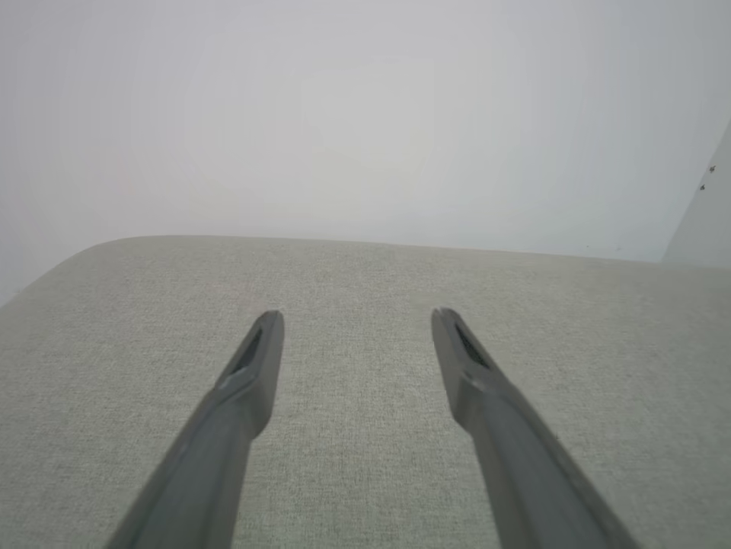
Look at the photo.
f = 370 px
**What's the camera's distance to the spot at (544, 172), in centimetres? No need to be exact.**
62 centimetres

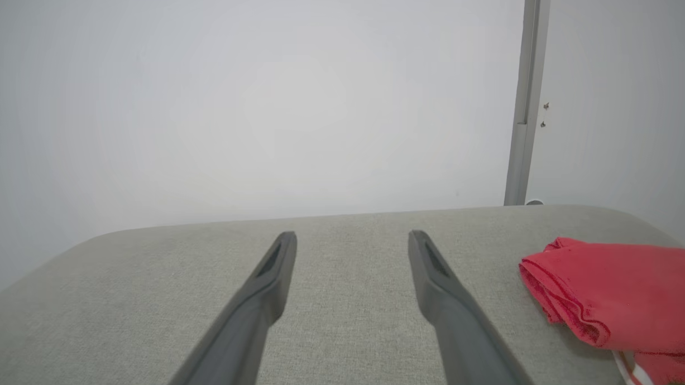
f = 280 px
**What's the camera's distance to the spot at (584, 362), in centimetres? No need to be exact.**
19 centimetres

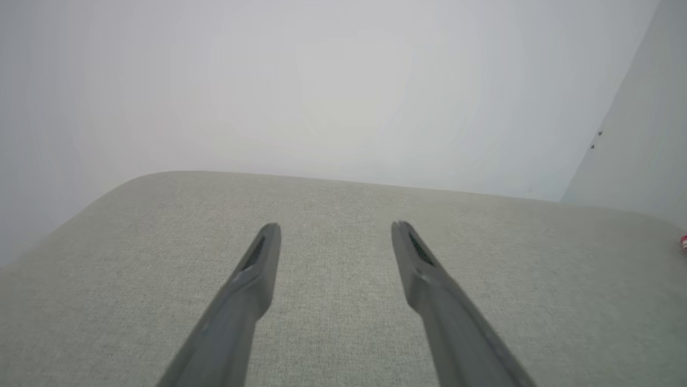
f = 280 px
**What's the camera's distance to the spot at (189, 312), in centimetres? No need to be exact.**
23 centimetres

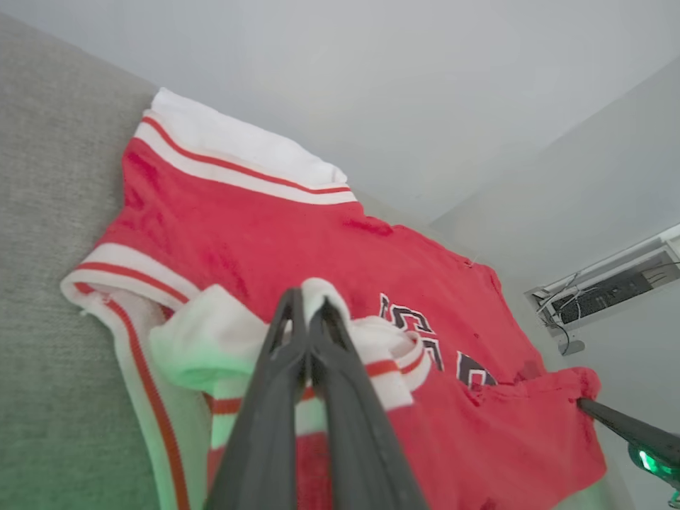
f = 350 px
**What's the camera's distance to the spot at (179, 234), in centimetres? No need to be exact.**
16 centimetres

